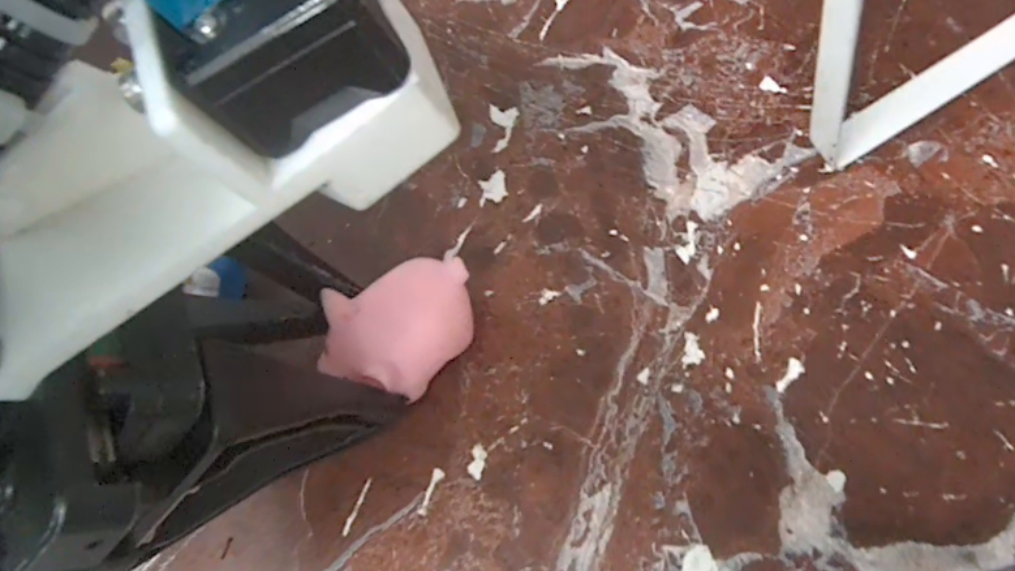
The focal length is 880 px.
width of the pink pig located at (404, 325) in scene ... 4.1 centimetres
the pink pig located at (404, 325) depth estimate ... 24.9 centimetres
